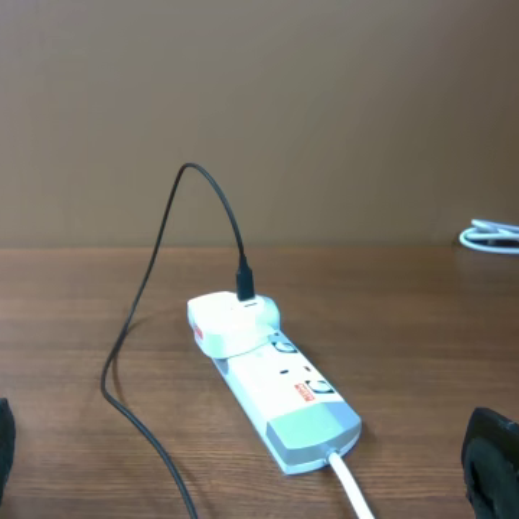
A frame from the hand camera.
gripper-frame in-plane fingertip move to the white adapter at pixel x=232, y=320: Left: 0.7 centimetres, down: 13.0 centimetres.
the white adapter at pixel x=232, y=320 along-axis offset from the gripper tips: 24.8 centimetres.
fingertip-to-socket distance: 26.9 centimetres.
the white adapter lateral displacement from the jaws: Left: 0.7 centimetres.
